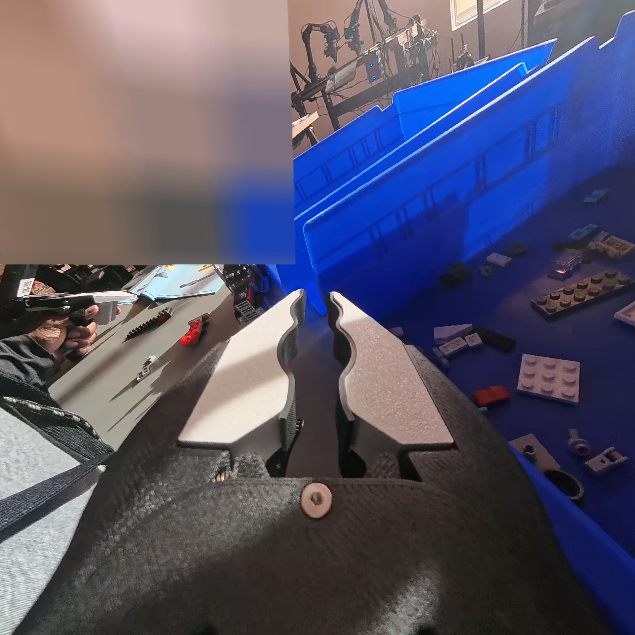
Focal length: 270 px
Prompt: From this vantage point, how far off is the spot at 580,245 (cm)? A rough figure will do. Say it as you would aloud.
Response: Nineteen centimetres

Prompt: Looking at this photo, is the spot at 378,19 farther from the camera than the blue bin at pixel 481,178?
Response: Yes

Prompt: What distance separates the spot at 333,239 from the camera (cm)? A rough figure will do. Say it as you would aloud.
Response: Nineteen centimetres

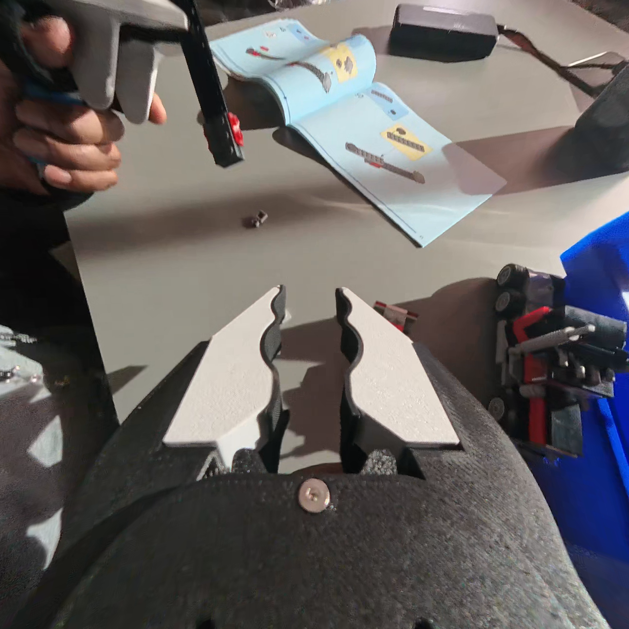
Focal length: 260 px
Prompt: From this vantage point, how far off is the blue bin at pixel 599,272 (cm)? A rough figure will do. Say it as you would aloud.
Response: Seventeen centimetres

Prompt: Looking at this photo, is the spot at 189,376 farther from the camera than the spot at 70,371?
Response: No

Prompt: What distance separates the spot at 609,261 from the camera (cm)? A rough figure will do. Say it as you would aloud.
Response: Seventeen centimetres

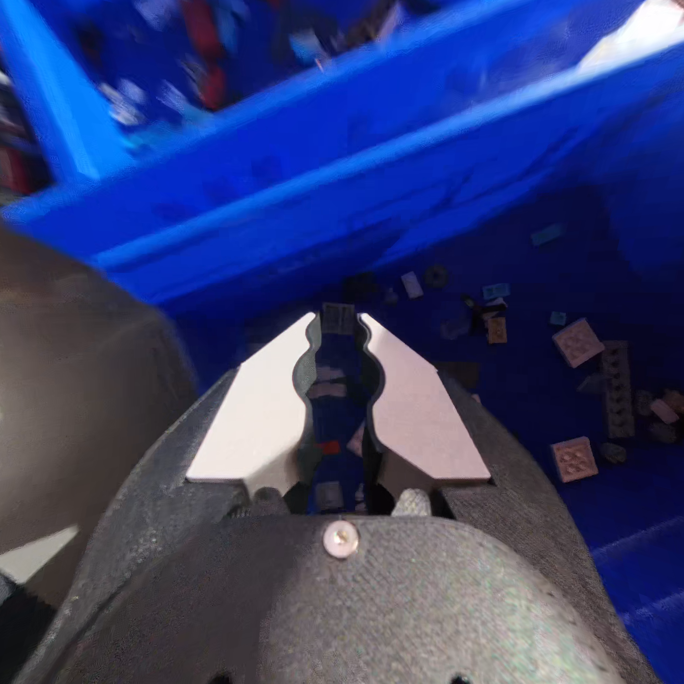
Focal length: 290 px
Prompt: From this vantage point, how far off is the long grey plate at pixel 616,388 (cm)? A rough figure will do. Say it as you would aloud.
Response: Nineteen centimetres

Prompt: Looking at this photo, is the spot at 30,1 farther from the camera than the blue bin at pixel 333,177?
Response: Yes

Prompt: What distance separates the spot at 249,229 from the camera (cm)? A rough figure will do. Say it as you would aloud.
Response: Ten centimetres

